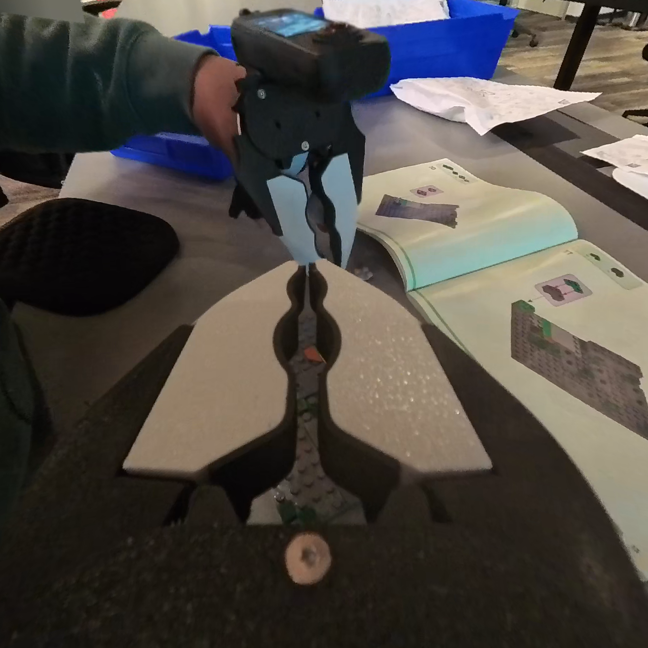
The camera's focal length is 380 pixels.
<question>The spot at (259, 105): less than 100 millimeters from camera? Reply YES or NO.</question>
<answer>NO.</answer>
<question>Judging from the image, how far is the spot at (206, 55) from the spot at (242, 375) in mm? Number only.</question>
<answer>291</answer>
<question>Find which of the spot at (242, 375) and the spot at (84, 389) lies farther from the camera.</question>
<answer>spot at (84, 389)</answer>
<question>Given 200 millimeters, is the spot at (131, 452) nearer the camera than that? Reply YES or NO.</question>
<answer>YES.</answer>
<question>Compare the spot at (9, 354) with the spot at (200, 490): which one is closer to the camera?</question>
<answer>spot at (200, 490)</answer>
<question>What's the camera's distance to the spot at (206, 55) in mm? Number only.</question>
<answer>267</answer>
